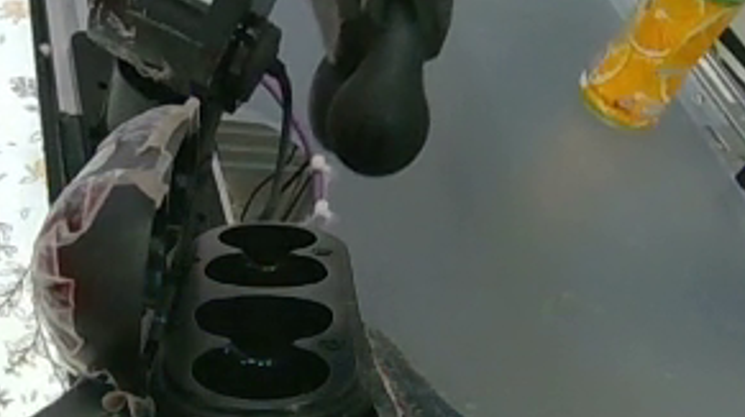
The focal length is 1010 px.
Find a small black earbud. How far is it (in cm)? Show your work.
Position in the image: (375, 98)
Edge pixels: (326, 141), (422, 74)
Apparent span = sqrt((422 - 326)^2 + (141 - 74)^2) = 117 px
Real span ≈ 1.5 cm
Distance from the camera = focal length * real span / apparent span = 1010 * 1.5 / 117 = 12.9 cm
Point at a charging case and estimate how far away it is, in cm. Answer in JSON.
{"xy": [254, 313], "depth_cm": 12.1}
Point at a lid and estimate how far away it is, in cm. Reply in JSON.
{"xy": [108, 251], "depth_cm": 10.0}
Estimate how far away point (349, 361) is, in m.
0.11
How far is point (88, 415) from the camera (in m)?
0.10
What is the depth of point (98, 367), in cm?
10.4
